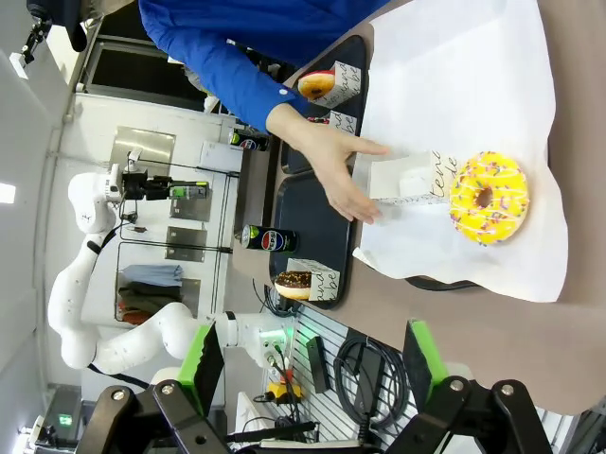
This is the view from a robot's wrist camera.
Need the closer of the spot at pixel (277,340) and the spot at pixel (150,78) to the camera.
The spot at pixel (277,340)
Pick the farther one: the spot at pixel (347,188) or the spot at pixel (114,56).
The spot at pixel (114,56)
What's the depth to the spot at pixel (357,275)?
54 centimeters
What is the distance between the camera and the spot at pixel (499,304)?
31 centimeters
I'd like the distance from the camera to the spot at pixel (137,287).
384 centimeters
